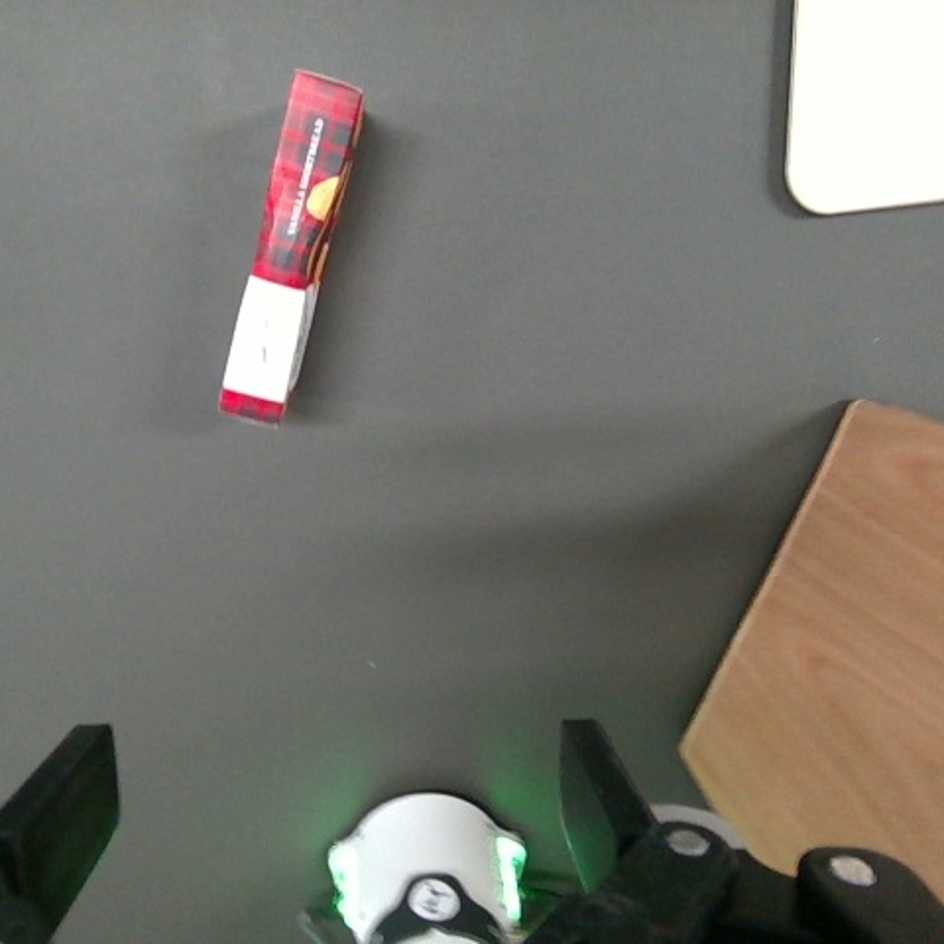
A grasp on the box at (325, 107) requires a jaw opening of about 43 mm.
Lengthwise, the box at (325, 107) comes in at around 219 mm.
